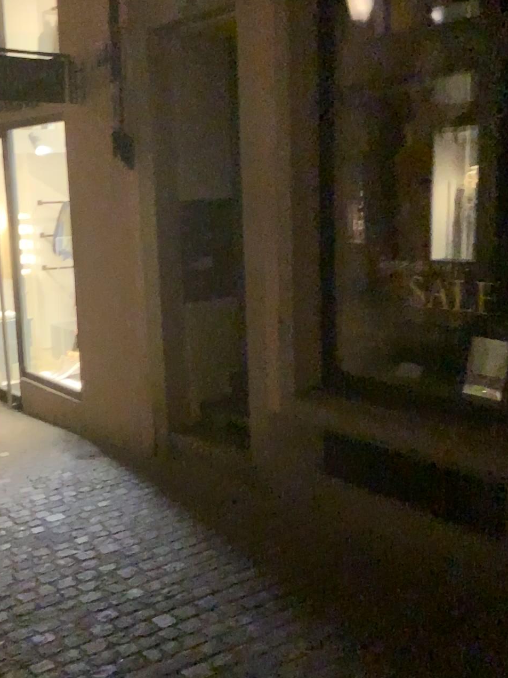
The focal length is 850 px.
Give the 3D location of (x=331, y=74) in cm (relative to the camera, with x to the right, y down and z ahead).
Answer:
(39, -135, 436)

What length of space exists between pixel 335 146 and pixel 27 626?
2832 mm

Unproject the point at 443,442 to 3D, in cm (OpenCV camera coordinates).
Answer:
(82, 45, 376)

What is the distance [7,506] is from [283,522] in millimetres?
1642

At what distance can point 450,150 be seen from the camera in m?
4.14

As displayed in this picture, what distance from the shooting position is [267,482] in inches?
192

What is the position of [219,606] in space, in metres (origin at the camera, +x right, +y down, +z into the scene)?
(-0.14, 1.10, 3.51)

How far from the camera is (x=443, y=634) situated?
10.4 ft

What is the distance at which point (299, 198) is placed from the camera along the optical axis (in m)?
4.35

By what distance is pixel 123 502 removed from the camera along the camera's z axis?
4861mm

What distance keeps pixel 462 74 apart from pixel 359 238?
1.11 meters

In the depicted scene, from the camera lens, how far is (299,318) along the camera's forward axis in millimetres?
4489

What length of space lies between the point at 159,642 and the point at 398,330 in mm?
2088

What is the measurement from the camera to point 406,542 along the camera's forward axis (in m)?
3.98

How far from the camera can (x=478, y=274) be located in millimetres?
4212

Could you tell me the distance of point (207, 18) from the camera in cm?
471
